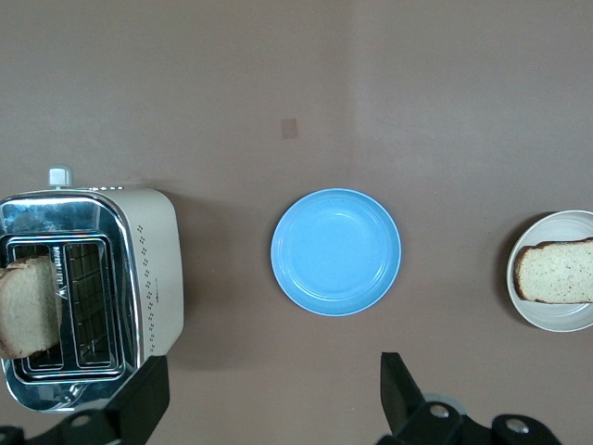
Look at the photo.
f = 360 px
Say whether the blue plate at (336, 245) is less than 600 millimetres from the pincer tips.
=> Yes
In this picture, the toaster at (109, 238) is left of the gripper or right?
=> Left, that's it.
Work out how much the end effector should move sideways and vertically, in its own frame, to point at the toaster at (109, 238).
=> It's 0.189 metres left and 0.031 metres up.
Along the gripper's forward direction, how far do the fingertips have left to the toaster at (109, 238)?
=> 0.213 metres along the approach axis.
